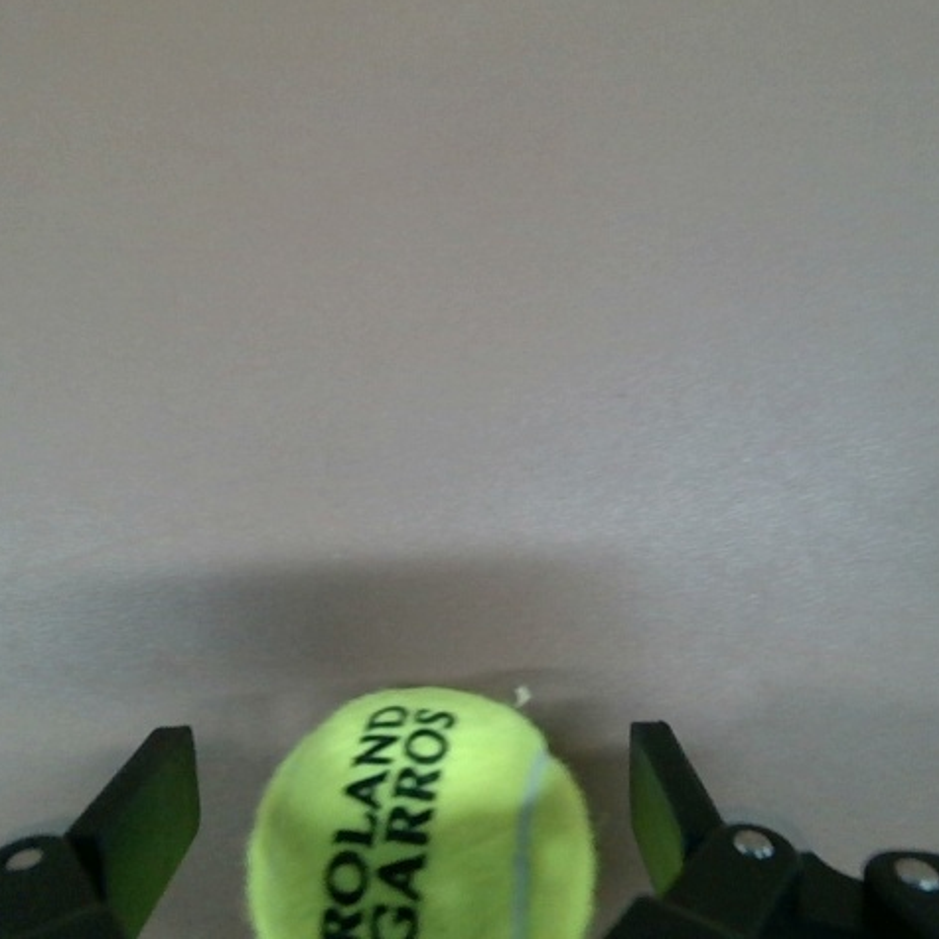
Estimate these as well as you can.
<question>So how far away from us is the tennis ball at (423, 819) in this picture? [cm] Return JSON.</question>
<answer>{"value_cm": 13.4}</answer>
<question>Measure the sideways offset of the tennis ball at (423, 819) from the jaws. [cm] Return JSON. Count right as positive.</question>
<answer>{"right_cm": 0.3}</answer>
